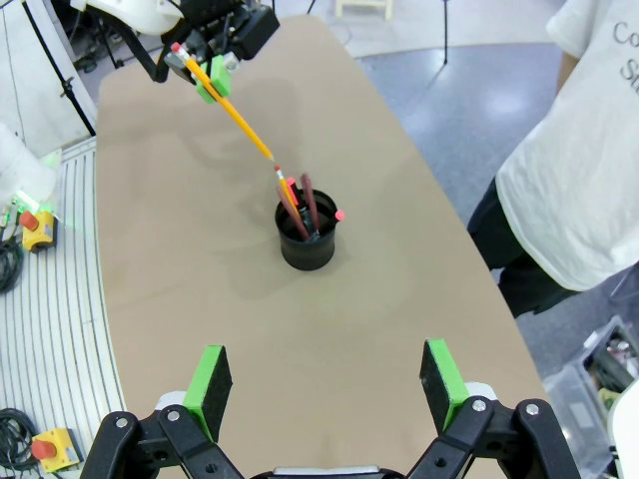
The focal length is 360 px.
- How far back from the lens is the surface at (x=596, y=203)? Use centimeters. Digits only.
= 47.0
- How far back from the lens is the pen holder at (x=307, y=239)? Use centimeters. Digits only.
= 49.6
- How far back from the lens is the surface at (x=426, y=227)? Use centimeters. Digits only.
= 57.3
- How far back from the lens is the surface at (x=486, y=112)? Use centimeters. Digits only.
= 197.6
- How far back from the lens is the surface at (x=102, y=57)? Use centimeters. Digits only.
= 220.7
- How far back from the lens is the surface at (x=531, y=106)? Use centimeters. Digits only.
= 202.9
